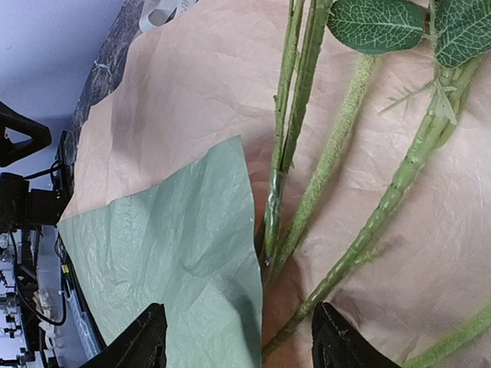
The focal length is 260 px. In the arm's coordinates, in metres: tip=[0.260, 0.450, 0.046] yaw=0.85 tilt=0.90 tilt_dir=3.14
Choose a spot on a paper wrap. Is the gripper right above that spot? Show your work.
Paper wrap: pixel (200, 82)
Where the gripper would land: (263, 308)
Gap right in the image ~ -0.058 m
Gap up in the image ~ 0.138 m
Image right, in the arm's axes = (cos(yaw), sin(yaw)) = (cos(0.85), sin(0.85)) = (0.660, 0.751)
Image up, in the arm's axes = (-sin(yaw), cos(yaw)) = (-0.751, 0.660)
Move = gap right * image right + gap up * image up = -0.058 * (0.660, 0.751) + 0.138 * (-0.751, 0.660) = (-0.142, 0.048) m
Target = tip + move = (0.260, 0.450) + (-0.142, 0.048) = (0.118, 0.498) m
Length of the move = sqrt((-0.142)**2 + 0.048**2) = 0.150 m
Lined up (within 0.02 m)? 0.150 >= 0.02, so no
